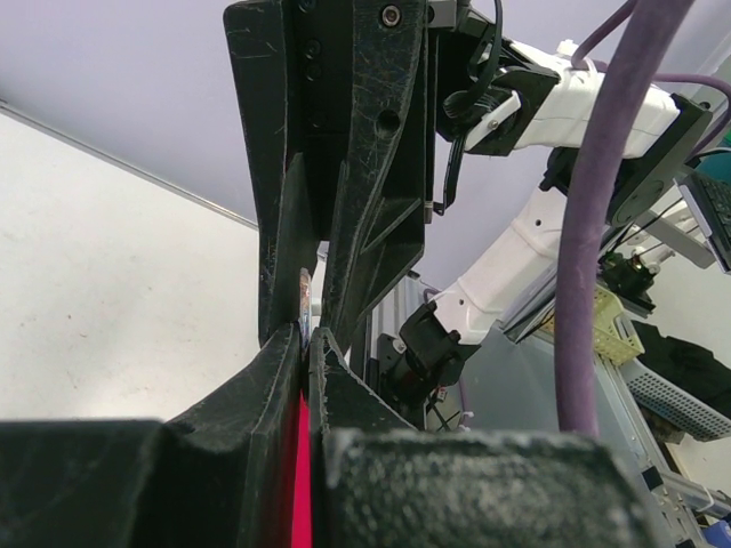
the point at (226, 293) camera depth: 0.662 metres
nearest pick (the point at (513, 367), the point at (338, 247)): The point at (338, 247)
the point at (271, 291) observed depth: 0.158 metres
depth to the point at (174, 53): 0.717 metres
